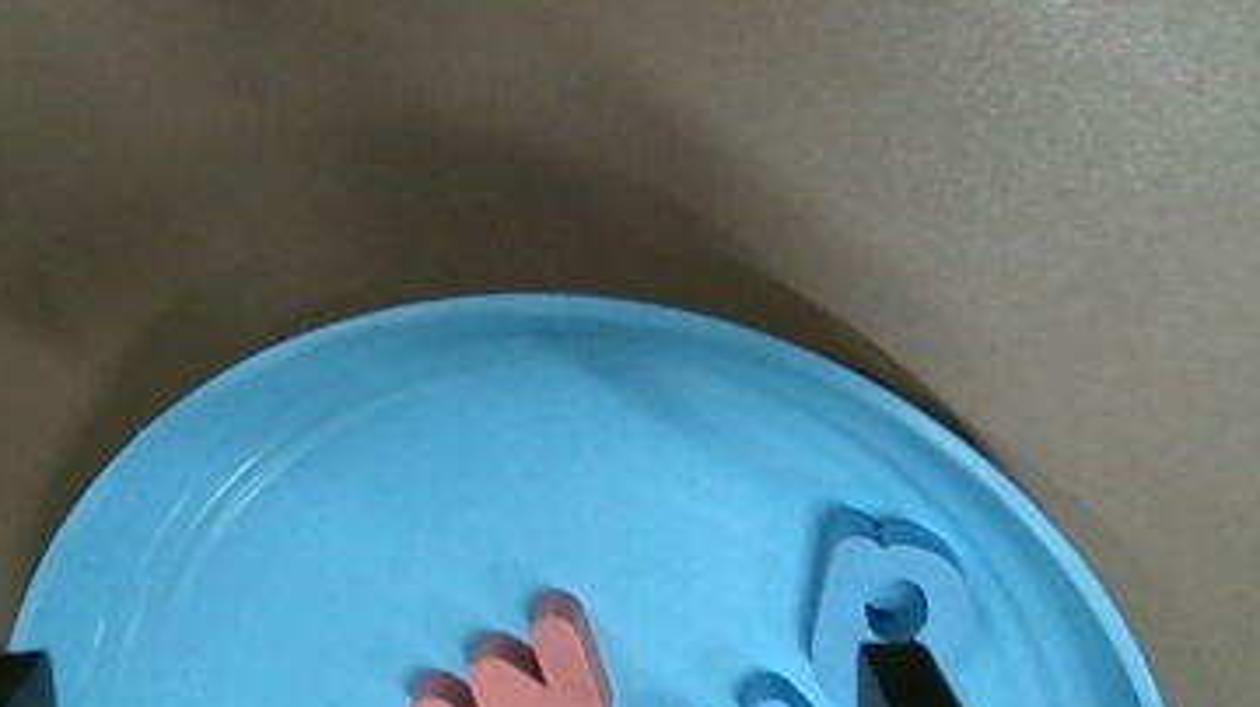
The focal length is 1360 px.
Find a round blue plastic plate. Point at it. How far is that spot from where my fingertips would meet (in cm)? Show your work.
Where the fingertips would meet: pixel (461, 663), depth ≈ 16.4 cm
Round blue plastic plate: pixel (369, 498), depth ≈ 23.2 cm
Ahead = object depth - fingertip depth = 23.2 - 16.4 = 6.8 cm
Right of the fingertips ≈ -2.0 cm
Down from the fingertips ≈ -0.4 cm
Distance = √(ahead² + right² + down²) = √(6.8² + (-2.0)² + (-0.4)²) = 7.1 cm
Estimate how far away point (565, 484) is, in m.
0.226
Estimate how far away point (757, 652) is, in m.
0.229
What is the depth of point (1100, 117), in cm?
20.6
